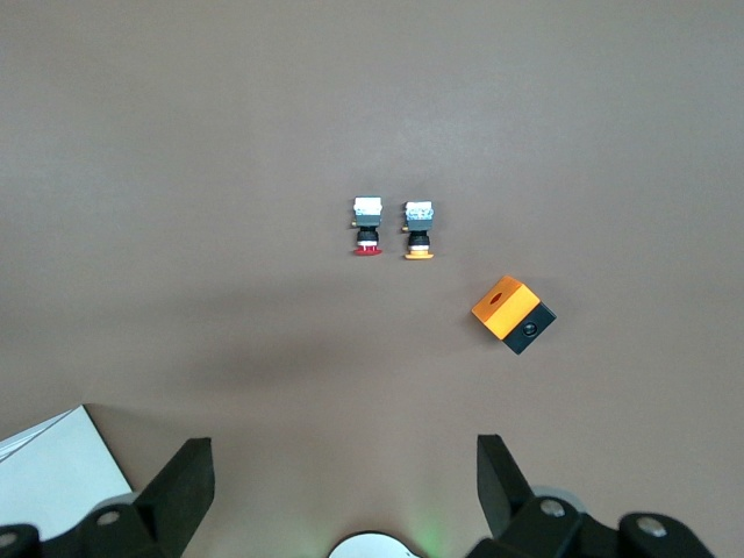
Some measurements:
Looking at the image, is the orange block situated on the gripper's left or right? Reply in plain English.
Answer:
Right.
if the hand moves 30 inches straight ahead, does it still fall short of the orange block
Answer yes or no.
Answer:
no
